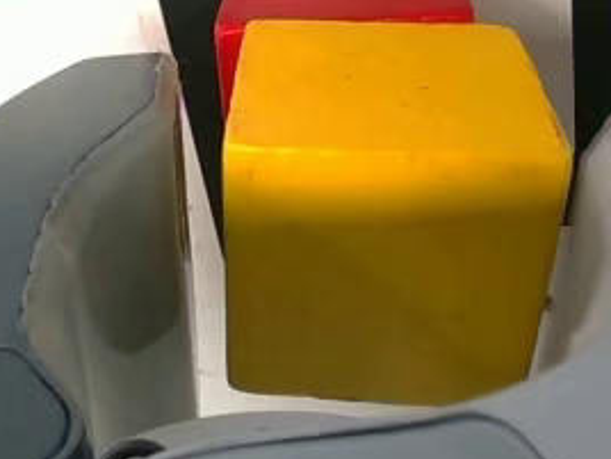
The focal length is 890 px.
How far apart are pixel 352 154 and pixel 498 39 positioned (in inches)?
1.27

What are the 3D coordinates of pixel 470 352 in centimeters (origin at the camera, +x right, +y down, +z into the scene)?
(1.9, 1.4, 11.2)

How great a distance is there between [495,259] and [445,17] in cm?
4.8

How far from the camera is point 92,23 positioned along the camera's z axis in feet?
0.59

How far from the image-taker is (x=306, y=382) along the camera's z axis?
11.7 cm

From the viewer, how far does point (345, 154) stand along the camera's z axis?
0.10m

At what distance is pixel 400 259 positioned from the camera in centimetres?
10.5

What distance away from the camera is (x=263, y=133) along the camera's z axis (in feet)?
0.33

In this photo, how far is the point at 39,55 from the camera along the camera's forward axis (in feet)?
0.60

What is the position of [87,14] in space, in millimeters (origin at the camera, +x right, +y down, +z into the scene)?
(-45, -45, 179)

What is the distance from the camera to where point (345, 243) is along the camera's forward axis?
10.4cm

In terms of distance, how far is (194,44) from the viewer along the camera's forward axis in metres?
0.18

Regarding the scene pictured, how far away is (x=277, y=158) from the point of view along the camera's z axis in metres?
0.10

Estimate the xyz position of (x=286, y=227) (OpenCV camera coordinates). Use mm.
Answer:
(-2, 0, 104)
